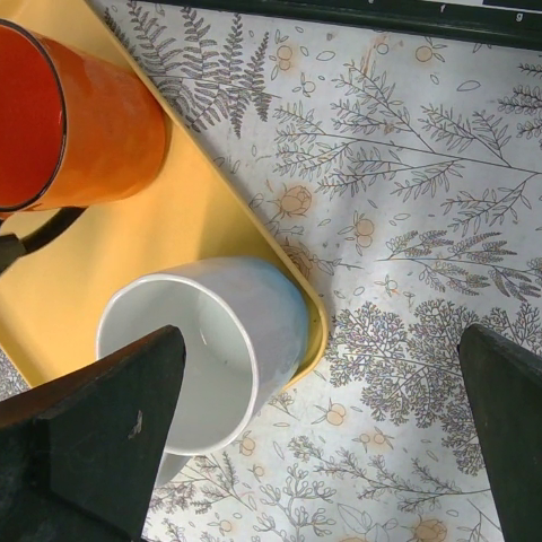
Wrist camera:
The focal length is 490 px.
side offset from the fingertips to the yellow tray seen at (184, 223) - Left 88 millimetres.
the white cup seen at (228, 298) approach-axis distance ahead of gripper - 50 millimetres.
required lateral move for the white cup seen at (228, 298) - Left.
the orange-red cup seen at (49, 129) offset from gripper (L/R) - Left 155 millimetres.
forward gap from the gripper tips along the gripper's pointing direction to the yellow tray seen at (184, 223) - 143 millimetres.
